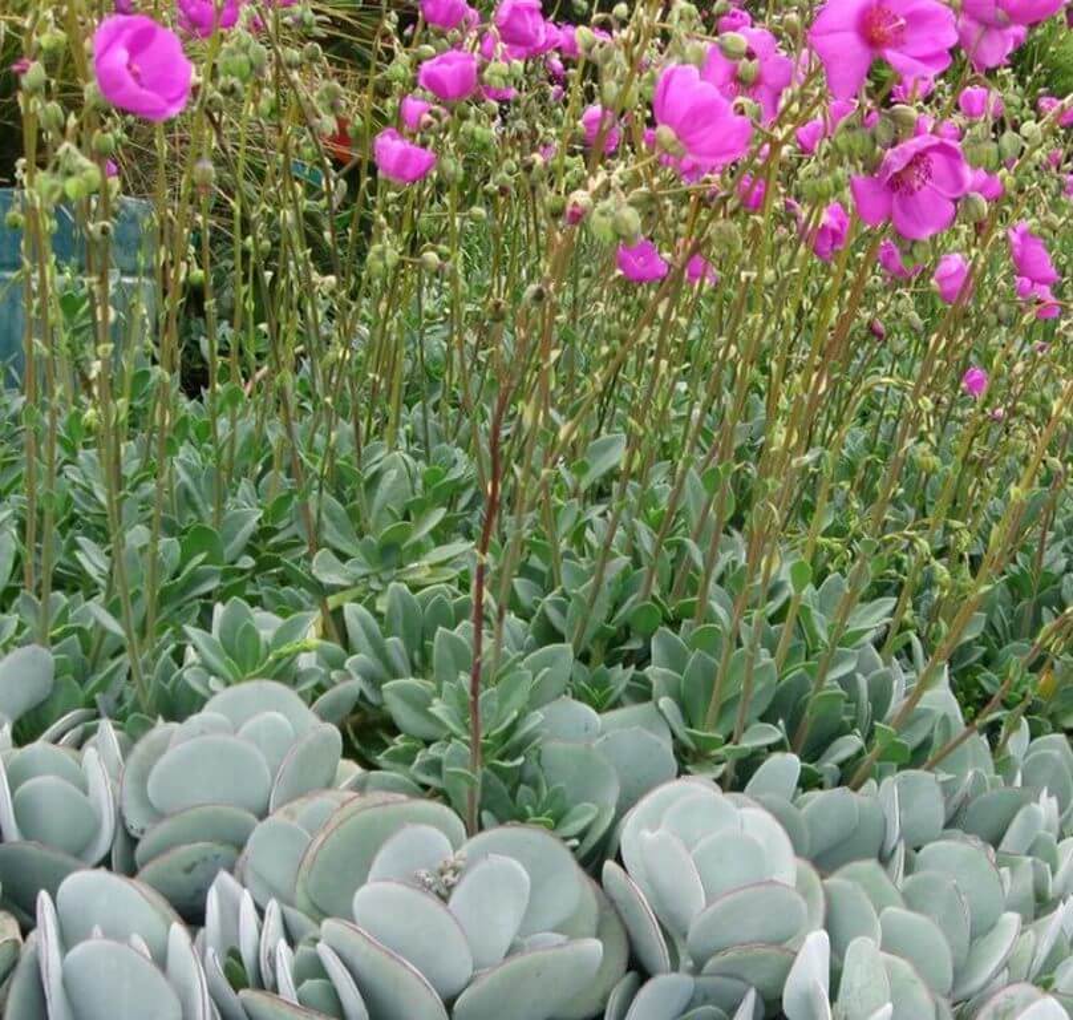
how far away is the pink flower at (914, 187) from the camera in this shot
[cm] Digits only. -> 95.1
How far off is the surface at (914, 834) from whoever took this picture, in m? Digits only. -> 1.125
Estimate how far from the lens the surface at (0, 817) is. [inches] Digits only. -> 39.3
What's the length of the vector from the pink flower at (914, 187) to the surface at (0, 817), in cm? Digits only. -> 53.6
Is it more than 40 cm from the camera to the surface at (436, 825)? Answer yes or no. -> yes
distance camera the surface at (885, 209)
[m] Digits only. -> 0.956
